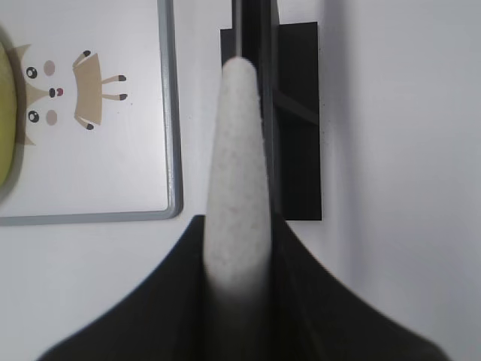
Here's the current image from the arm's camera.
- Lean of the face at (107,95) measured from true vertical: 90°
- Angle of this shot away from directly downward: 9°
